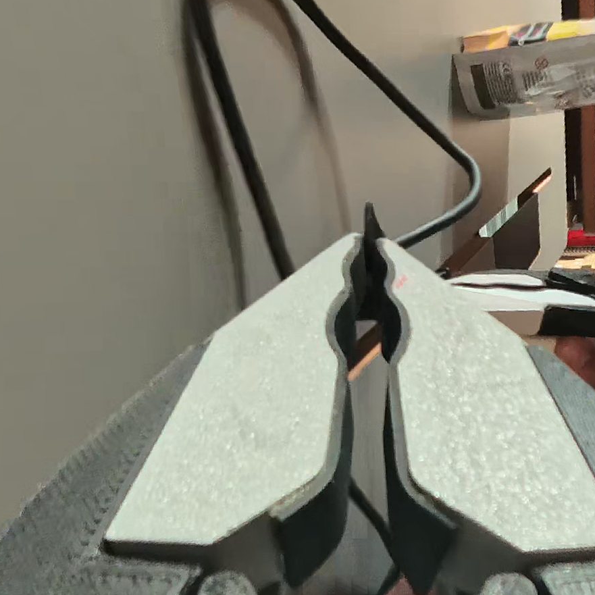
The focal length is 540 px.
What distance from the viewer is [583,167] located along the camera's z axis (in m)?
1.083

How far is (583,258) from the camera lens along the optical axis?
4028 millimetres

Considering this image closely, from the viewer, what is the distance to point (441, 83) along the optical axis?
44.2cm

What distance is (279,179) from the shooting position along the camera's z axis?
272 mm

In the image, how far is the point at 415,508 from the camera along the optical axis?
0.069 m

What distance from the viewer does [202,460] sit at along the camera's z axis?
3.05 inches
